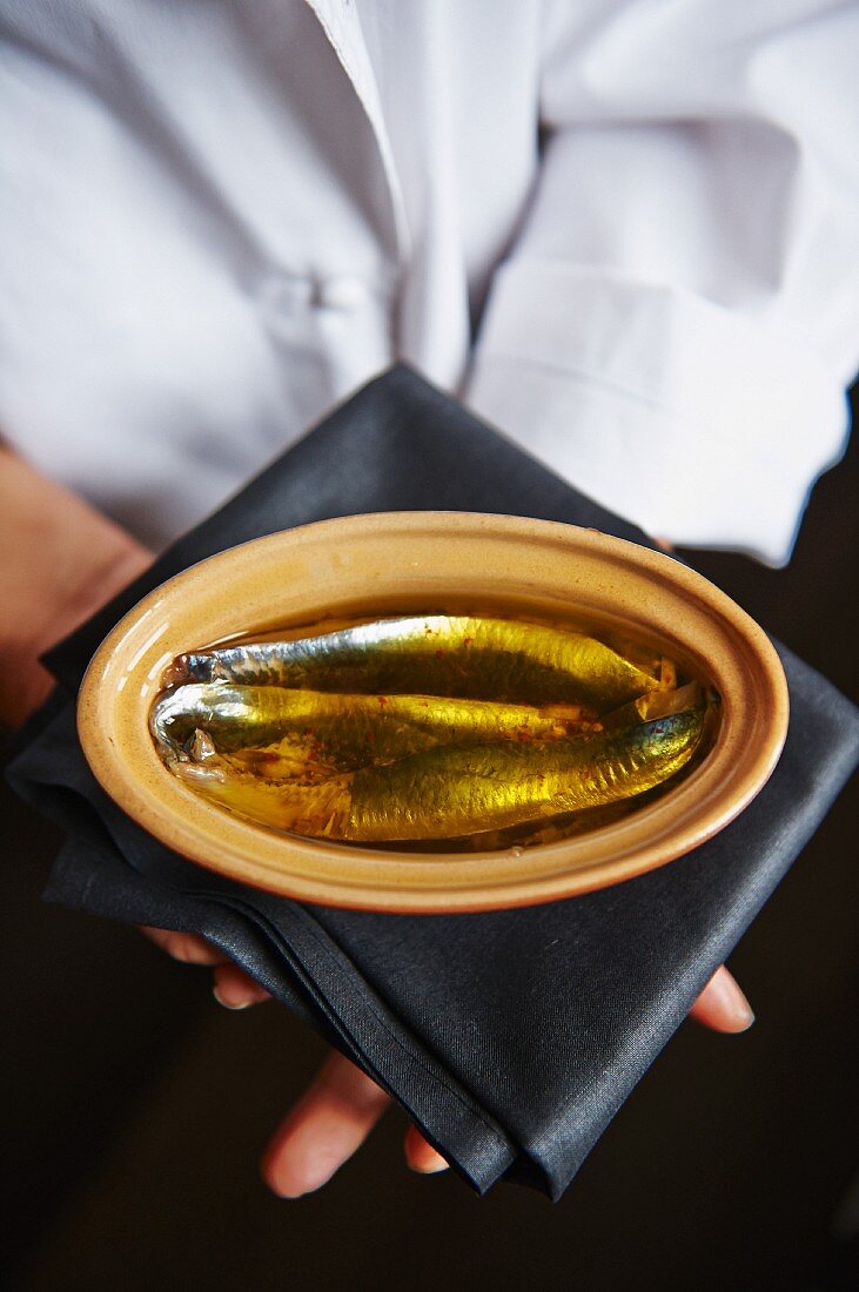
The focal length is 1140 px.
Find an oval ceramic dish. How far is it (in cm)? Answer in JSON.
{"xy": [434, 584], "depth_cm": 29.7}
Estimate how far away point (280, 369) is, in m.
0.433
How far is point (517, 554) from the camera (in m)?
0.291
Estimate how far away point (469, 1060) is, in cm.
30.0
